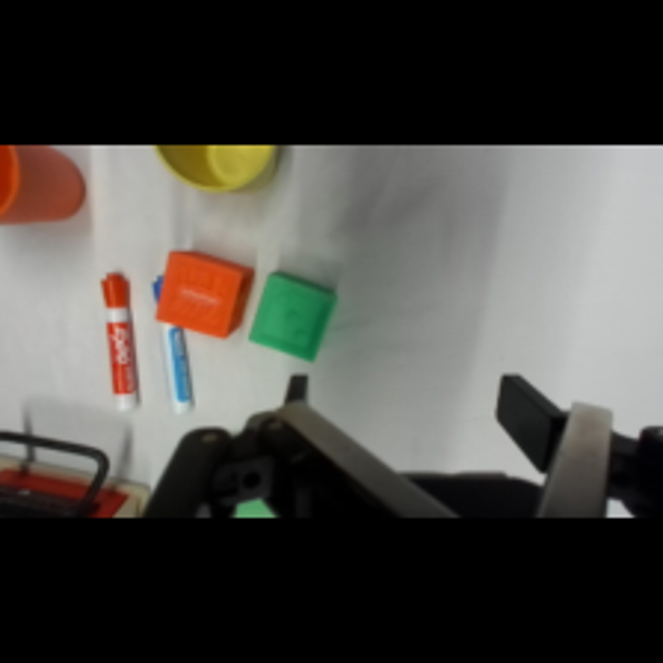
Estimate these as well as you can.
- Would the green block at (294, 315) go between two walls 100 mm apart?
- Yes
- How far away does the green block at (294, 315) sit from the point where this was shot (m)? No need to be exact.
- The depth is 0.29 m.
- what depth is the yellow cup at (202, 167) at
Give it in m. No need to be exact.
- The depth is 0.28 m.
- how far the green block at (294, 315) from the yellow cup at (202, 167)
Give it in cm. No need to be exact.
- Straight line: 14 cm.
